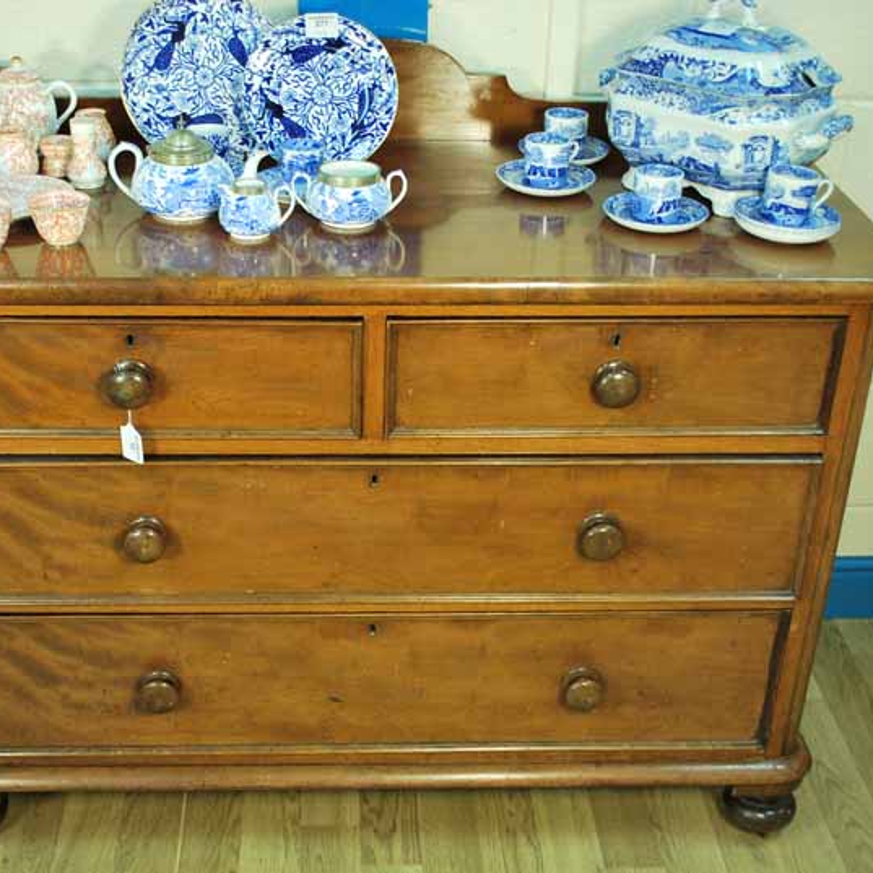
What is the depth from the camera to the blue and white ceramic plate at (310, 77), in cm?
193.7
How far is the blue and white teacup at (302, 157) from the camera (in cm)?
192.4
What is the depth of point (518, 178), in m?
1.927
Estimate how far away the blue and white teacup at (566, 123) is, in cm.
200.4
